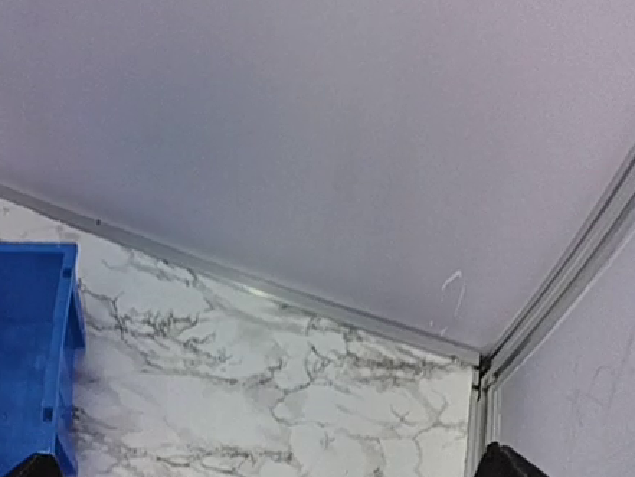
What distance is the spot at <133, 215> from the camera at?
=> 58.0 centimetres
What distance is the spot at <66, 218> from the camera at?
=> 58.1 centimetres
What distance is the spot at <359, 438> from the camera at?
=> 46.3 centimetres
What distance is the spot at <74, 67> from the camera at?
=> 46.1 centimetres
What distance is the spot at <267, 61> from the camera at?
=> 42.2 centimetres
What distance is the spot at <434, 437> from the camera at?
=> 48.0 centimetres
